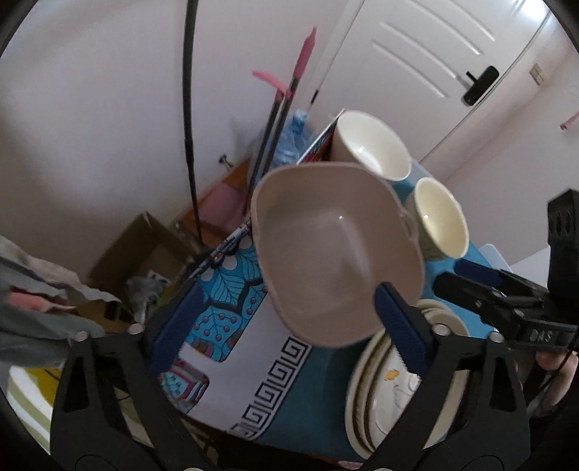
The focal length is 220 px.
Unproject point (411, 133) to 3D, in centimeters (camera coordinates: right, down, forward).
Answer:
(61.5, -52.1, 92.6)

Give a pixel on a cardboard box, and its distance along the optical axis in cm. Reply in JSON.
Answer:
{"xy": [145, 246], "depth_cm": 73.2}

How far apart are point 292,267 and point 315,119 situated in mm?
1253

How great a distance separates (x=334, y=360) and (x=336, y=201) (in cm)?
15.5

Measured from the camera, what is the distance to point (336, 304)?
0.612 ft

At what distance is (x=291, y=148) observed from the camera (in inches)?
28.72

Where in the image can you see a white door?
[434, 54]

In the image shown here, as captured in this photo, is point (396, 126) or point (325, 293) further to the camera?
point (396, 126)

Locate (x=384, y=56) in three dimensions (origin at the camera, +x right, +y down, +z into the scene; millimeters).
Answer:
(421, -816, 689)

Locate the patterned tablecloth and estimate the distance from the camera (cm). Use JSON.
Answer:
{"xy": [253, 348], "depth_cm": 16.8}

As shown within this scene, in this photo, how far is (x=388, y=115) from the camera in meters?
0.93

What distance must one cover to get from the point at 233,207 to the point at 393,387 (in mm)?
991

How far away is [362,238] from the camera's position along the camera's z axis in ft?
0.72

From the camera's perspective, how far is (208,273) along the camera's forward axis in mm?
185

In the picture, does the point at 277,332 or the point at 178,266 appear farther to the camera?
the point at 178,266

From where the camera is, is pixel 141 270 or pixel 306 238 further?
pixel 141 270

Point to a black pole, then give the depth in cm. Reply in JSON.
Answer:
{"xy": [187, 108], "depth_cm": 32.4}

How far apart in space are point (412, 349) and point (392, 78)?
3.697 feet

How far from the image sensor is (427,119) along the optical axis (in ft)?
2.67

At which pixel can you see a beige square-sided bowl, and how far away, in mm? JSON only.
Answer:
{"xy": [337, 250], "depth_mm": 210}

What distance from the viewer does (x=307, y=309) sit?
0.585ft

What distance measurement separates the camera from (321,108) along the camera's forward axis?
44.04 inches
